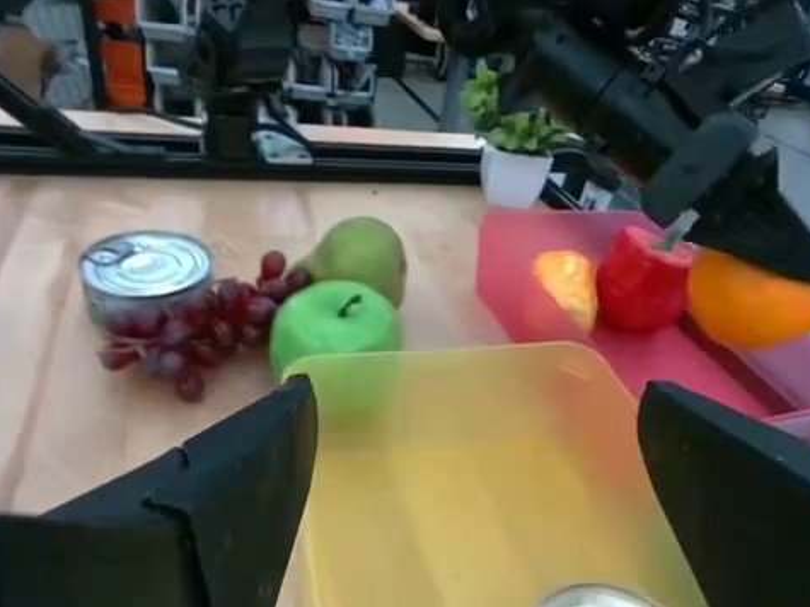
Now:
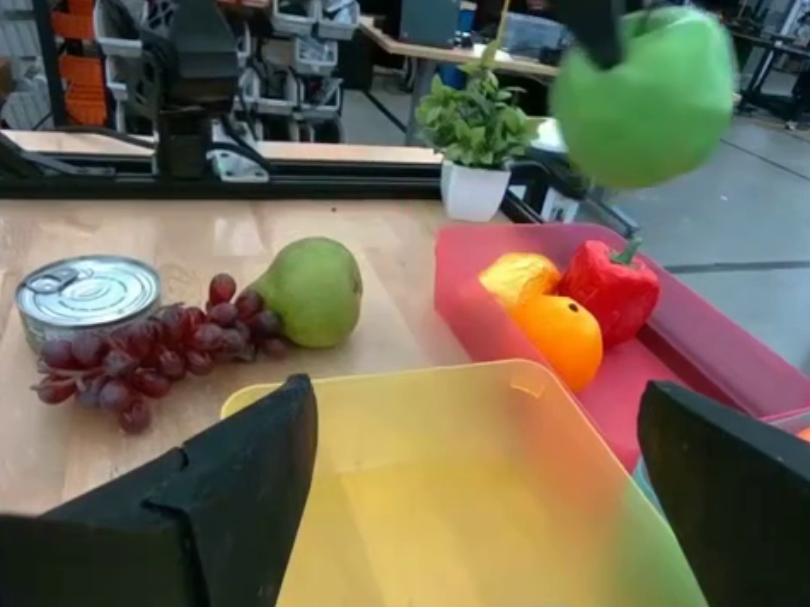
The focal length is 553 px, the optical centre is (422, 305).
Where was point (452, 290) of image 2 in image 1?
[495, 273]
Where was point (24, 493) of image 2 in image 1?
[90, 455]
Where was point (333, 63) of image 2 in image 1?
[368, 50]
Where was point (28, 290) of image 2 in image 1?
[89, 262]
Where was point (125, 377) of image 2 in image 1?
[183, 347]
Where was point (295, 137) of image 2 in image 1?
[329, 122]
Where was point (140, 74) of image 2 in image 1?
[194, 56]
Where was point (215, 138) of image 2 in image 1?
[261, 120]
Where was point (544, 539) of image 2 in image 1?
[587, 519]
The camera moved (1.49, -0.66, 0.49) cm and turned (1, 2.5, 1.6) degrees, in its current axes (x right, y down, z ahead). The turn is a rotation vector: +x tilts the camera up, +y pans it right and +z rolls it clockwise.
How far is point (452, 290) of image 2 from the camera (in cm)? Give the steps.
In image 1: (495, 273)
Lens distortion: small
Corrected for the turn = (495, 273) rotated by (-1, -2.5, -1.6) degrees = (470, 281)
Disparity in x = 470 - 452 = 18 px
Pixels from centre = 470 - 422 = 48 px
Depth = (focal length * move right - pixels from centre * move ahead) / disparity = (553 * 1.49 - 48 * 0.49) / 18 = (823.97 - 23.52) / 18 = 800.45 / 18 = 44.5 cm
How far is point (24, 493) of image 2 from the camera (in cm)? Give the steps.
In image 1: (90, 455)
Lens distortion: small
Corrected for the turn = (90, 455) rotated by (-1, -2.5, -1.6) degrees = (59, 480)
Disparity in x = 59 - 24 = 35 px
Pixels from centre = 59 - 422 = -363 px
Depth = (focal length * move right - pixels from centre * move ahead) / disparity = (553 * 1.49 - (-363) * 0.49) / 35 = (823.97 - (-177.87)) / 35 = 1001.84 / 35 = 28.6 cm
